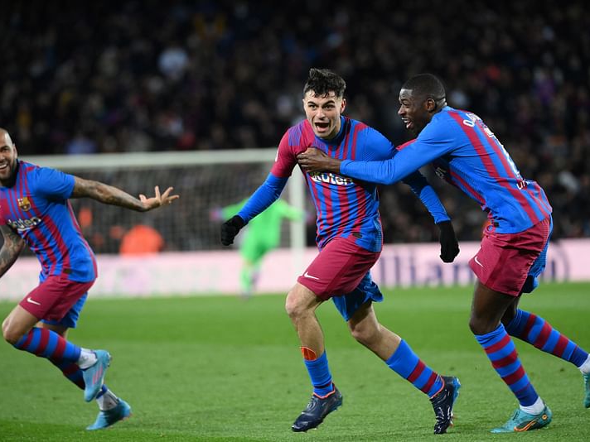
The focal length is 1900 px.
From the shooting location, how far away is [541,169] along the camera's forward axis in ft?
121

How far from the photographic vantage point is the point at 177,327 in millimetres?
25791

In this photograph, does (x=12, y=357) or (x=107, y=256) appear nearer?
(x=12, y=357)

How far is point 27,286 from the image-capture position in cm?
3411

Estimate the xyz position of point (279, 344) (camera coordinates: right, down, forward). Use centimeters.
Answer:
(-18, 142, 2180)

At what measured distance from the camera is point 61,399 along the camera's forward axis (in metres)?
15.7

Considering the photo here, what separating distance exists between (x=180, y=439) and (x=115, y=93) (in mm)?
30923

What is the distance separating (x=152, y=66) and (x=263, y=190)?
31.2 meters

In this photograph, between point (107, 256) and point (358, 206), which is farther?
point (107, 256)

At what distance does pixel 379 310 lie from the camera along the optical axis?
2733 cm

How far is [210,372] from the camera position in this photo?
59.6 ft

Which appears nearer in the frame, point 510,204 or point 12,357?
point 510,204

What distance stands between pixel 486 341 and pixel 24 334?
10.9 ft

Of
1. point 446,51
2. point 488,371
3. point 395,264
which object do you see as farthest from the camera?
point 446,51

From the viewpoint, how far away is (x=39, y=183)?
13.3 metres

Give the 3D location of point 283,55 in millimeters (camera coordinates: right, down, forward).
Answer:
(-256, -3790, 43499)

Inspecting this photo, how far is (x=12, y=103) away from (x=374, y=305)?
15036 mm

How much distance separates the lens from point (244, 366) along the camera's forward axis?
18.7 meters

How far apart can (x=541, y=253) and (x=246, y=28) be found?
33651 millimetres

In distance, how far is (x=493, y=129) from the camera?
38639 millimetres

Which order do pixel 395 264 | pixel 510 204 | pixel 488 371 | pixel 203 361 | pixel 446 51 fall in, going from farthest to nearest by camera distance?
pixel 446 51 → pixel 395 264 → pixel 203 361 → pixel 488 371 → pixel 510 204

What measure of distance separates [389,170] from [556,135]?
2836cm

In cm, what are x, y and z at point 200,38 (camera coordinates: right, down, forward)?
(-222, -427, 4437)
